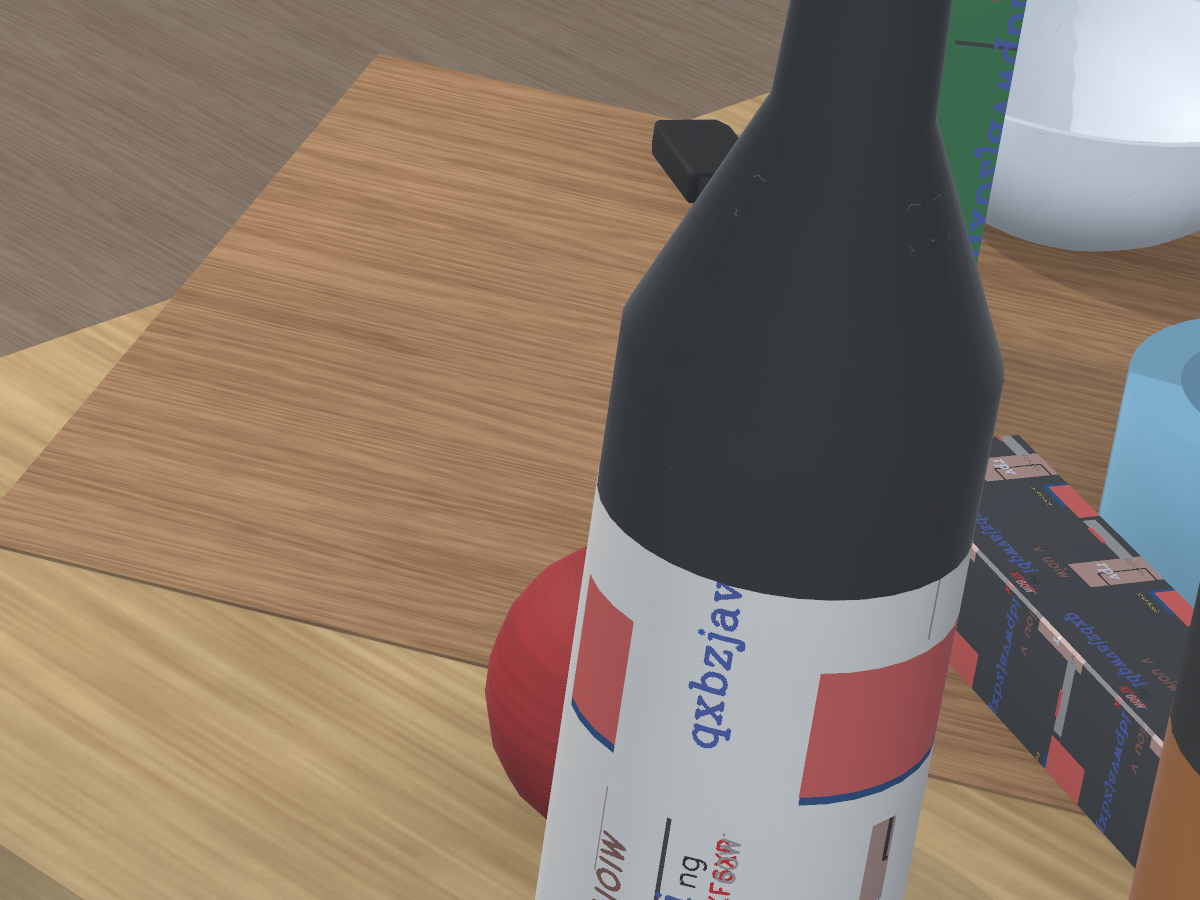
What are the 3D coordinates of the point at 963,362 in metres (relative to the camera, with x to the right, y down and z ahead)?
(0.070, -0.017, 0.848)

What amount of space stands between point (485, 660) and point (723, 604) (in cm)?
26.2

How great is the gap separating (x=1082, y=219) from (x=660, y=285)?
506mm

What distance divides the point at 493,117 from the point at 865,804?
22.17 inches

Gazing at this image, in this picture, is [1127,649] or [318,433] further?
[318,433]

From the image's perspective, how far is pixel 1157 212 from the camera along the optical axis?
4.396 ft

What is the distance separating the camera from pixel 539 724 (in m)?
1.009

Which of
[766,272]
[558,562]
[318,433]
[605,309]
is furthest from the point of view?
[605,309]

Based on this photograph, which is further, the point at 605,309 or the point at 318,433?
the point at 605,309

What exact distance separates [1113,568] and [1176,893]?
0.991 ft

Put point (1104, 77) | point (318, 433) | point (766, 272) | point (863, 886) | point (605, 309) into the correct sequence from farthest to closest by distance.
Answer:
1. point (1104, 77)
2. point (605, 309)
3. point (318, 433)
4. point (863, 886)
5. point (766, 272)

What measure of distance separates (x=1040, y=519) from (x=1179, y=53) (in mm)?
339

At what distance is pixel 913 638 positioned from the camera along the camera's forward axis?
0.868 m

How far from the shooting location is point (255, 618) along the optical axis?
111.6cm

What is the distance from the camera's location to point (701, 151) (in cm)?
138.1

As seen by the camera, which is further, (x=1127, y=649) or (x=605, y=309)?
(x=605, y=309)

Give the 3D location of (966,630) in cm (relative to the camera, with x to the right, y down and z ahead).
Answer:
(9.3, 4.6, 112.8)

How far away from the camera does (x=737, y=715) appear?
34.06 inches

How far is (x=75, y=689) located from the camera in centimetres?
107.5

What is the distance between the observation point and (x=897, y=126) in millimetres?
832

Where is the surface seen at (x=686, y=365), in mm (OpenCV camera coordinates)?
(16, -16, 844)

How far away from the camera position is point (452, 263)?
4.303 ft

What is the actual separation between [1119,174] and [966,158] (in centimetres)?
13.8
